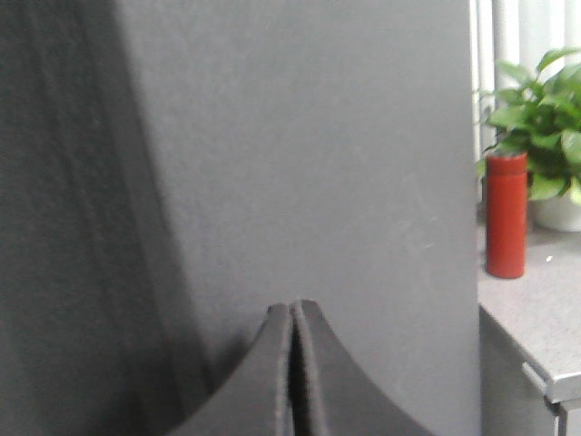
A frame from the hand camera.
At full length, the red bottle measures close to 8 inches.
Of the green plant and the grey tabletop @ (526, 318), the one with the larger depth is the green plant.
